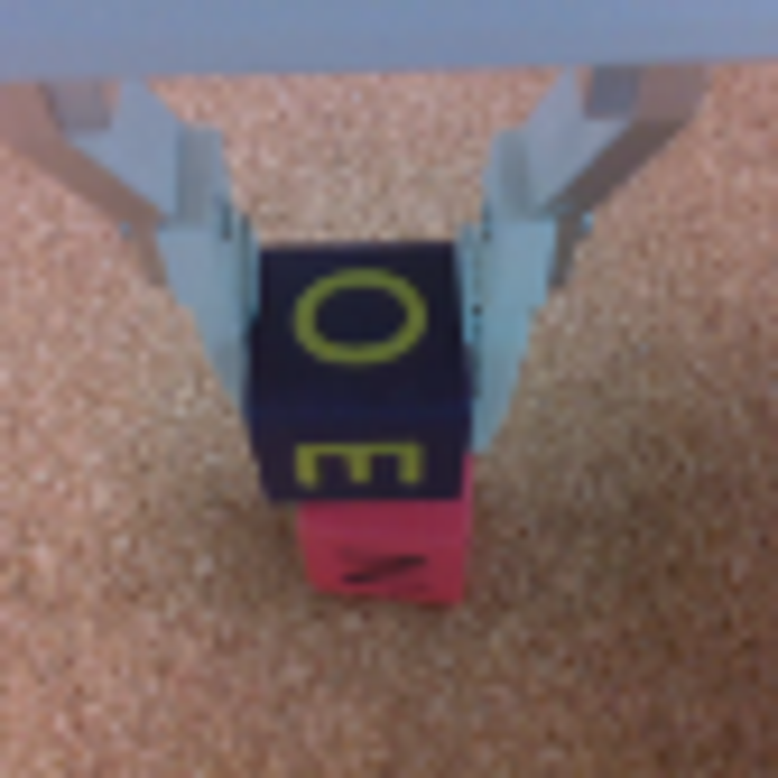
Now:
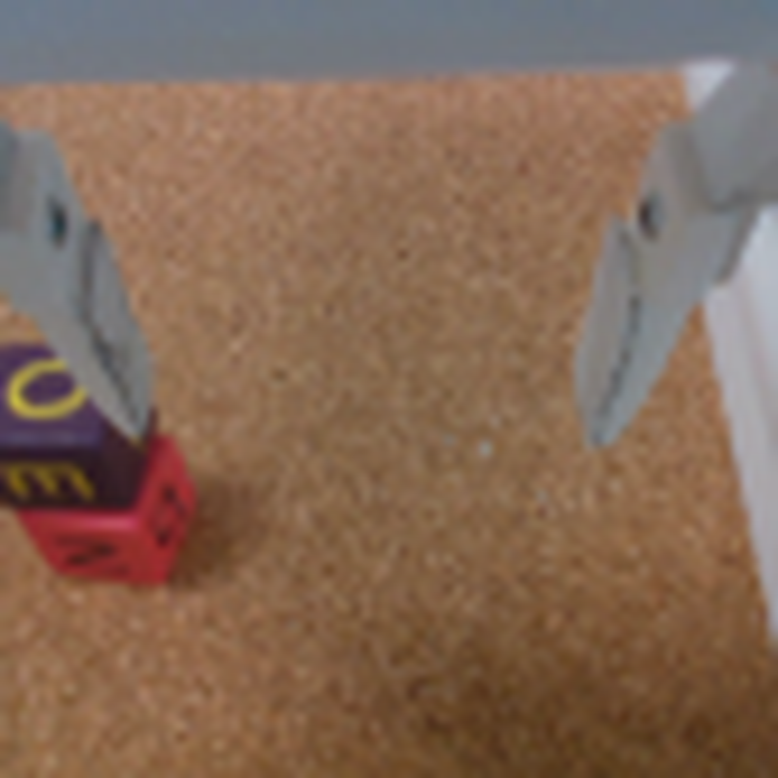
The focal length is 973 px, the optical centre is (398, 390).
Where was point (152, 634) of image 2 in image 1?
[468, 668]
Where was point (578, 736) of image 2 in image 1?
out of view
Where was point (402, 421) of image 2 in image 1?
[704, 369]
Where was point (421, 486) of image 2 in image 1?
[756, 450]
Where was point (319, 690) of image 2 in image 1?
[718, 732]
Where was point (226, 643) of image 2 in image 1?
[572, 675]
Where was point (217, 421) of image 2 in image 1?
hidden
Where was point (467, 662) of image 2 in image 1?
out of view
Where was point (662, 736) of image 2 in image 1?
out of view
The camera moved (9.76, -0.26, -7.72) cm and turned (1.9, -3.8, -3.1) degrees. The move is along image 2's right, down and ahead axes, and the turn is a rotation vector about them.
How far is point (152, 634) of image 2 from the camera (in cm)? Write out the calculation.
In image 1: (468, 668)
Lens distortion: small
Without the rotation = (468, 668) rotated by (-1.9, 3.8, 3.1) degrees = (518, 710)
Parallax in x = 518 - 152 = 366 px
Pixels from centre = 518 - 398 = 120 px
Depth = (focal length * move right - pixels from centre * move ahead) / parallax = (973 * 9.76 - 120 * (-7.72)) / 366 = (9496.48 - (-926.4)) / 366 = 10422.88 / 366 = 28.5 cm
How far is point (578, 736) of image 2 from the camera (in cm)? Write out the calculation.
In image 1: out of view, so can't triangulate
Depth ~ 26.4 cm
